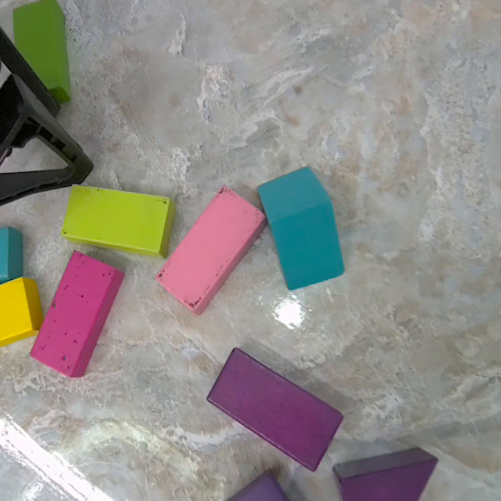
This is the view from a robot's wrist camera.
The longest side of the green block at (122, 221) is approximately 62 mm.
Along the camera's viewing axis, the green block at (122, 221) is 253 mm out.
